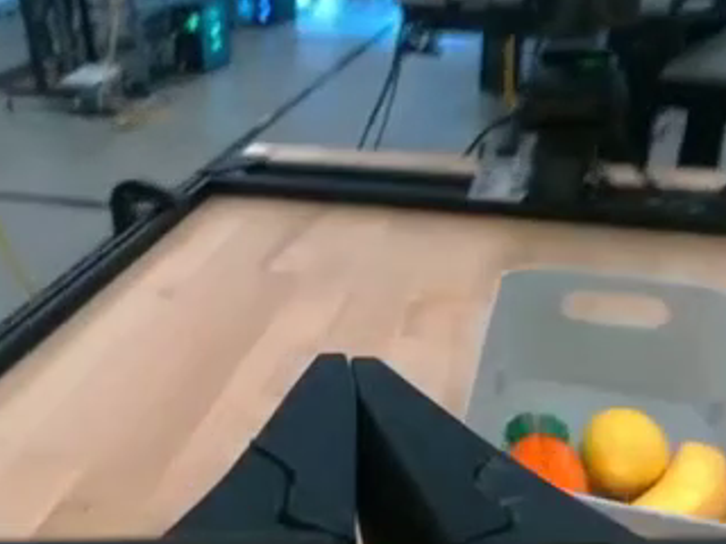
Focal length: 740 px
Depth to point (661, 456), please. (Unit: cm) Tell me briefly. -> 39.2 centimeters.
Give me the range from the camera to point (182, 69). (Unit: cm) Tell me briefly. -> I'd say 475.1 centimeters.
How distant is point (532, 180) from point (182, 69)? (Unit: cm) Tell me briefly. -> Close to 442.0 centimeters.
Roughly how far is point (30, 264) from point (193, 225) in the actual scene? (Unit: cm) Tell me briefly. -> roughly 202.7 centimeters
